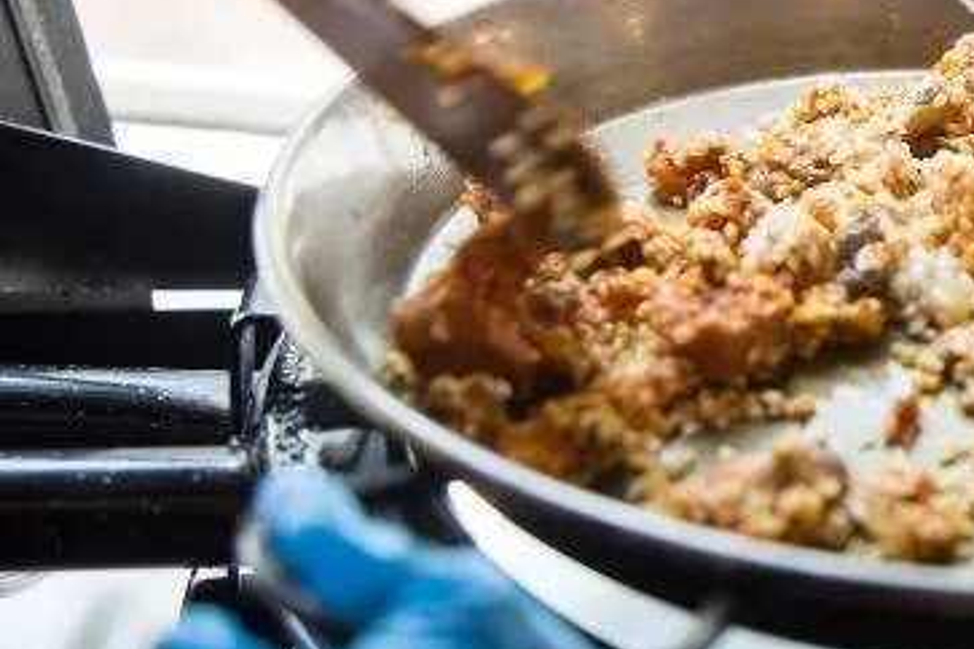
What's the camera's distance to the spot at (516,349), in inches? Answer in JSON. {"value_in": 29.6}
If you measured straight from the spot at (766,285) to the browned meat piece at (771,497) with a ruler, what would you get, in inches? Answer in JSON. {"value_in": 3.7}
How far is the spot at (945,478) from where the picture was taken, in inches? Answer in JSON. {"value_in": 29.2}
